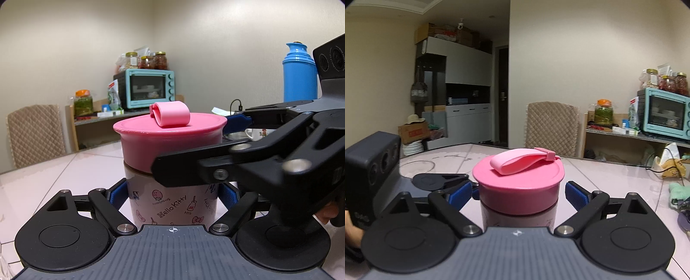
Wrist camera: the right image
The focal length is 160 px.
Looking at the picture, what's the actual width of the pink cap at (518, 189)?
7.9cm
